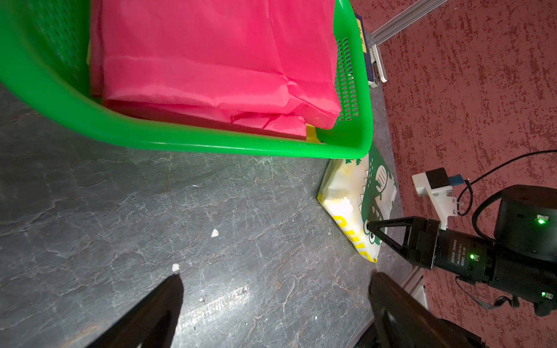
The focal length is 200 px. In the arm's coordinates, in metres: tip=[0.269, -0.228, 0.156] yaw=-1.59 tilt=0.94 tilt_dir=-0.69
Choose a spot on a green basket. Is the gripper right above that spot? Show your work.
Green basket: pixel (49, 85)
Going straight down, the gripper lands at: (185, 249)
Offset right in the picture ≈ -0.096 m
Offset up in the picture ≈ 0.086 m
Picture right, in the arm's axes = (cos(yaw), sin(yaw)) = (cos(-1.59), sin(-1.59)) = (-0.019, -1.000)
Picture up, in the arm's axes = (-sin(yaw), cos(yaw)) = (1.000, -0.019)
Move = offset right * picture right + offset up * picture up = -0.096 * (-0.019, -1.000) + 0.086 * (1.000, -0.019) = (0.088, 0.094) m
Goal = tip + move = (0.269, -0.228) + (0.088, 0.094) = (0.357, -0.134) m
Distance to move = sqrt(0.088^2 + 0.094^2) = 0.129 m
Lined up (within 0.02 m)? 0.129 >= 0.02, so no
